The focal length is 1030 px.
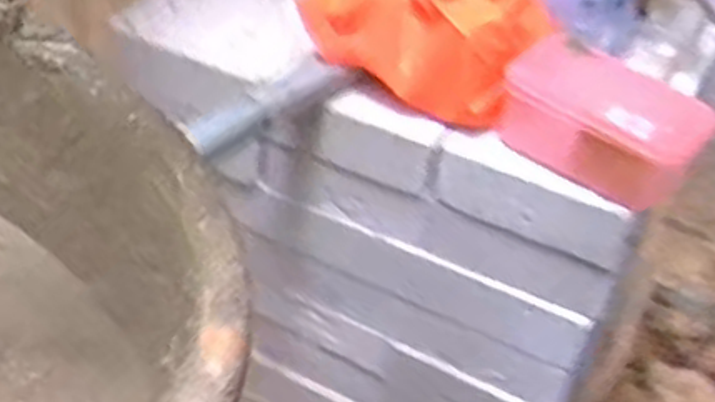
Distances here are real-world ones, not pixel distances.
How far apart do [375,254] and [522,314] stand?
0.558 ft

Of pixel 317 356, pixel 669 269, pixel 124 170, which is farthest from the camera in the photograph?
pixel 669 269

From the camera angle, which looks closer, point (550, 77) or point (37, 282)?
point (37, 282)

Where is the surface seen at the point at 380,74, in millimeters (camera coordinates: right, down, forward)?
(23, -124, 1006)

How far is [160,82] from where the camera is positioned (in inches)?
43.97

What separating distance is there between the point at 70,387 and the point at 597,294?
74.9 cm

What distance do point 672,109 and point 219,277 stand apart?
2.420 feet

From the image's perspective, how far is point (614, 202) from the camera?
94.2 centimetres

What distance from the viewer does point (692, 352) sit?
6.353ft

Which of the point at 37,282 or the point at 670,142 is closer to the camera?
the point at 37,282

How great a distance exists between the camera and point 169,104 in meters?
1.127

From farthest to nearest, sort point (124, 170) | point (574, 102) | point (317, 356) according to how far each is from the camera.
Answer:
point (317, 356) > point (574, 102) > point (124, 170)

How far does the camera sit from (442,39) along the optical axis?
3.217 feet

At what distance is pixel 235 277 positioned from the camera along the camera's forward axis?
10.98 inches

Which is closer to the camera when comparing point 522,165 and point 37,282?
point 37,282

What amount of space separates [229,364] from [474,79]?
2.451ft

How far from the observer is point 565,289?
1017 millimetres

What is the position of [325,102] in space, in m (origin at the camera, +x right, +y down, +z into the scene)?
(-0.032, -0.099, 1.033)

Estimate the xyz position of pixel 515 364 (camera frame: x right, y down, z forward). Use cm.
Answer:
(16.9, 17.5, 110.0)

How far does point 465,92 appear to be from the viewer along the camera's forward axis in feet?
3.227

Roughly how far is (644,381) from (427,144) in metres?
1.065

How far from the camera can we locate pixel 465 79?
3.214 ft

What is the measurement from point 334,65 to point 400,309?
292 millimetres
